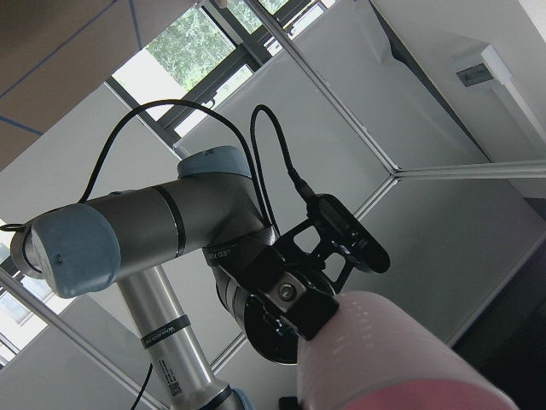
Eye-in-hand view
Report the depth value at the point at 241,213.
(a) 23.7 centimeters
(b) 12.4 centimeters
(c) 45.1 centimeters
(c) 45.1 centimeters
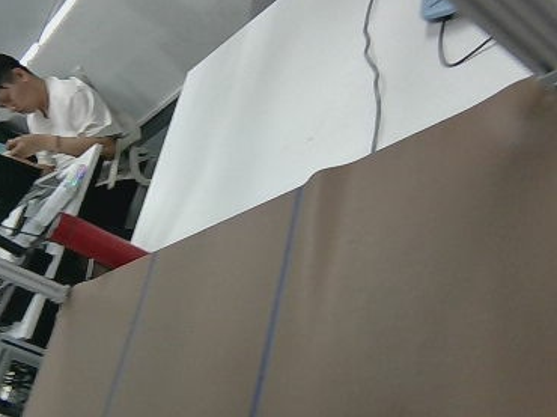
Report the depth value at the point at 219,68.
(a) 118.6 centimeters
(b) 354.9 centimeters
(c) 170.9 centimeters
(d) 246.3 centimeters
(c) 170.9 centimeters
